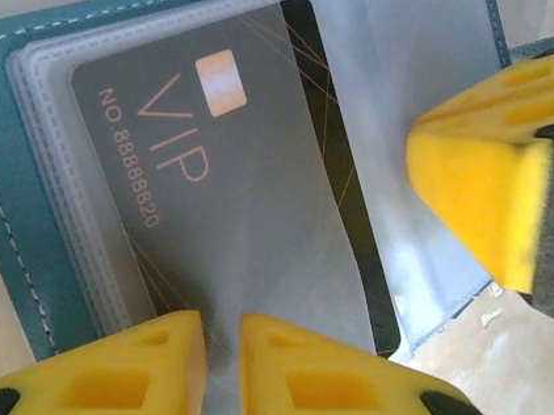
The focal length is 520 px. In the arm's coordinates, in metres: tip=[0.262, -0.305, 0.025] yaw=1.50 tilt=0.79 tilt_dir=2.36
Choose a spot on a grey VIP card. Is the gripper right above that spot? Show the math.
Grey VIP card: pixel (222, 212)
Spot straight below the gripper: (207, 334)
Error right in the picture ≈ 0.001 m
Error up in the picture ≈ 0.022 m
Picture right, in the arm's axes = (cos(yaw), sin(yaw)) = (cos(1.50), sin(1.50)) = (0.071, 0.997)
Picture up, in the arm's axes = (-sin(yaw), cos(yaw)) = (-0.997, 0.071)
Move = error right × picture right + error up × picture up = 0.001 × (0.071, 0.997) + 0.022 × (-0.997, 0.071) = (-0.022, 0.003) m
Target = tip + move = (0.262, -0.305) + (-0.022, 0.003) = (0.240, -0.302) m
Distance to move = √((-0.022)² + 0.003²) = 0.022 m
Lined up (within 0.02 m)? 0.022 ≥ 0.02, so no
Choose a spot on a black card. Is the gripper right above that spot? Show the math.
Black card: pixel (327, 146)
Spot straight below the gripper: (207, 334)
Error right in the picture ≈ 0.028 m
Error up in the picture ≈ 0.037 m
Picture right, in the arm's axes = (cos(yaw), sin(yaw)) = (cos(1.50), sin(1.50)) = (0.071, 0.997)
Picture up, in the arm's axes = (-sin(yaw), cos(yaw)) = (-0.997, 0.071)
Move = error right × picture right + error up × picture up = 0.028 × (0.071, 0.997) + 0.037 × (-0.997, 0.071) = (-0.035, 0.031) m
Target = tip + move = (0.262, -0.305) + (-0.035, 0.031) = (0.227, -0.274) m
Distance to move = √((-0.035)² + 0.031²) = 0.047 m
Lined up (within 0.02 m)? 0.047 ≥ 0.02, so no
